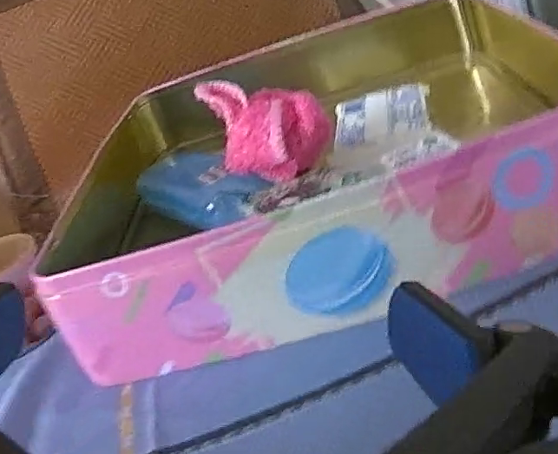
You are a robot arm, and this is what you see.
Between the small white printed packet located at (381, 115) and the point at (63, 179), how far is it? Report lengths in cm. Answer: ~29.3 centimeters
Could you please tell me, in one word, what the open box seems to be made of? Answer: Metal
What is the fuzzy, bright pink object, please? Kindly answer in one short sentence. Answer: It looks like a small plush toy with an ear-like piece sticking out.
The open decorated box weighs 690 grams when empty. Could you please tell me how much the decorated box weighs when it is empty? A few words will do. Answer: 690 grams
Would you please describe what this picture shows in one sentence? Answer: An open pink box with a gold-coloured interior and colourful decorations holds a fuzzy pink item, a blue packet and some white printed packets, and it rests on a blue fabric surface with dark gripper fingers in front.
